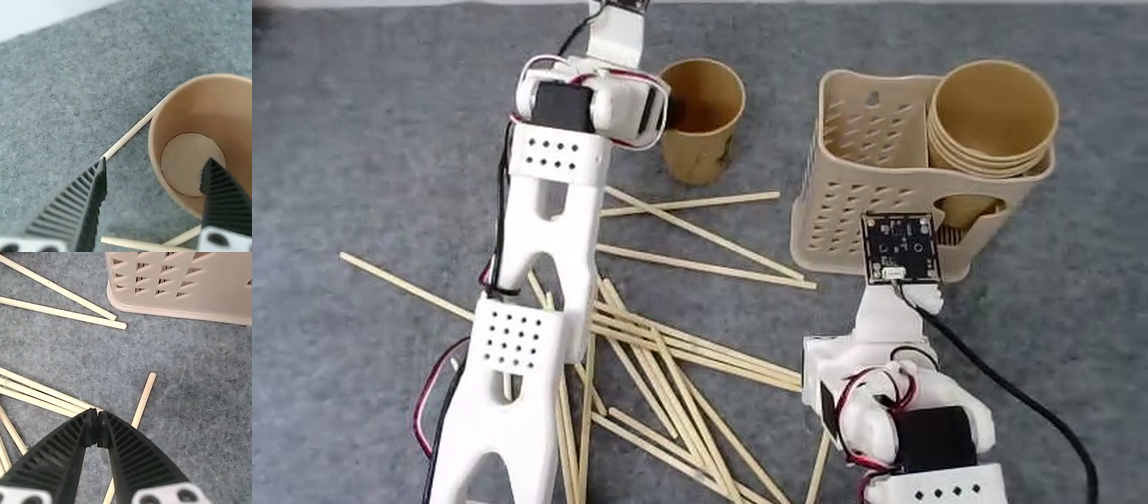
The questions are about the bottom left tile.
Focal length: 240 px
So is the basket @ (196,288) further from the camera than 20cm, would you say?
no
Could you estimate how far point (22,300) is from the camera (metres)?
About 0.22m.
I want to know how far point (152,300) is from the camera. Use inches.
Point (152,300) sits about 8in away.
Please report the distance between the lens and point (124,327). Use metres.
About 0.21m.
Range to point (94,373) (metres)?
It's about 0.21m away.
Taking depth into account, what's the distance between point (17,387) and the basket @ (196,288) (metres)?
roughly 0.16m
